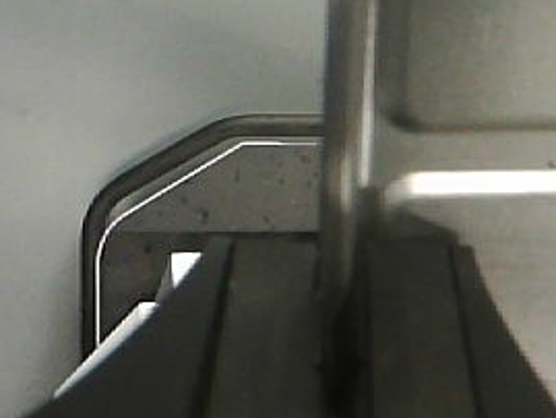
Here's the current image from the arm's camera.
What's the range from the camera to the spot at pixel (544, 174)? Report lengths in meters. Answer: Depth: 0.143 meters.
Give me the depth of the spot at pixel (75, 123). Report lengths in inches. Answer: 36.9 inches or so.
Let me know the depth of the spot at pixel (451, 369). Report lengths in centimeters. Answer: Looks like 9.5 centimeters.
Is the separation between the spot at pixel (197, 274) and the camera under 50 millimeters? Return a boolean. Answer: False
